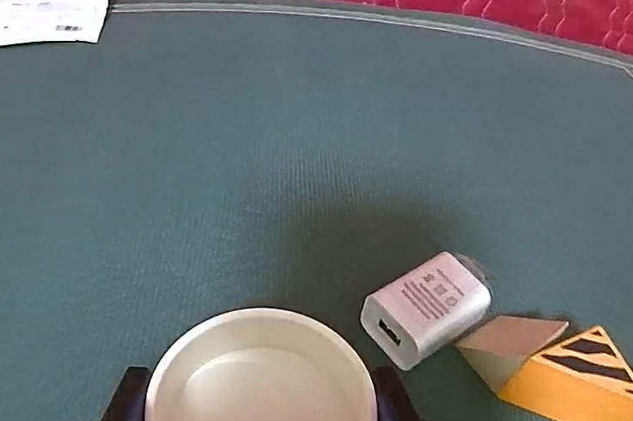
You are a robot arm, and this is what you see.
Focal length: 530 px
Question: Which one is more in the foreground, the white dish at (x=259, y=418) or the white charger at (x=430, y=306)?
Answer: The nearer one is the white dish.

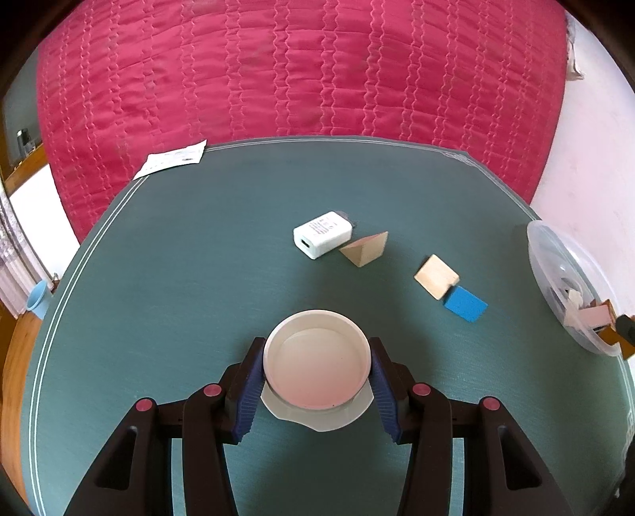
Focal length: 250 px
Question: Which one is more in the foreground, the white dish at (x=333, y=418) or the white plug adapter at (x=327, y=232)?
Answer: The nearer one is the white dish.

